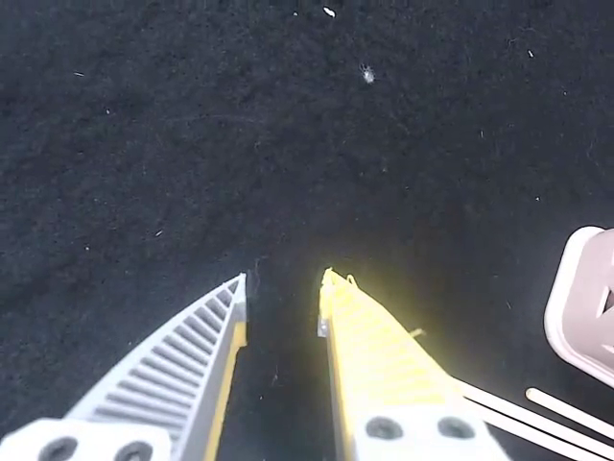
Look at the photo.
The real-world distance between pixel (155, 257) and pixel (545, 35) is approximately two hundred forty-one millimetres.
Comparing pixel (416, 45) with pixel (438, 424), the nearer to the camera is pixel (438, 424).
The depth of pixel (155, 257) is one hundred seventy-eight millimetres.
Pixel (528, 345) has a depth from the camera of two hundred seven millimetres.
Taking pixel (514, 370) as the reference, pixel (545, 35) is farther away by forty-three millimetres.
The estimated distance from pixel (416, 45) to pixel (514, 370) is one hundred sixty-five millimetres.
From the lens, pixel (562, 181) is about two hundred twenty-nine millimetres away.
